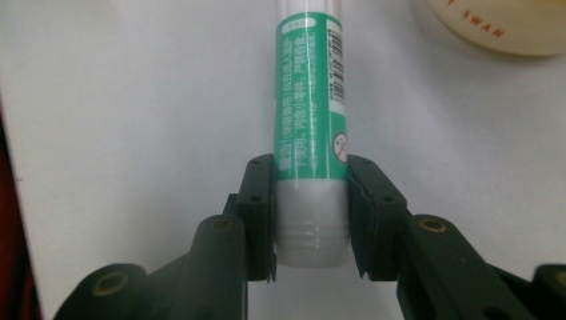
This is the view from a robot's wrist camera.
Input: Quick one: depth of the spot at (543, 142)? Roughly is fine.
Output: 13 centimeters
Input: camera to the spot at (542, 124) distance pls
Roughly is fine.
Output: 13 centimeters
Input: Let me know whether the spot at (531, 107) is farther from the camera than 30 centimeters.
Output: No
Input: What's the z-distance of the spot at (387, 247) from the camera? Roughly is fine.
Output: 7 centimeters
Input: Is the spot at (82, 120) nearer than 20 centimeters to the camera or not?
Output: Yes
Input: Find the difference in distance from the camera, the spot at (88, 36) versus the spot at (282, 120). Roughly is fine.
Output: 9 centimeters
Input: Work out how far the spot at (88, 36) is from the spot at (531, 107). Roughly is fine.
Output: 23 centimeters
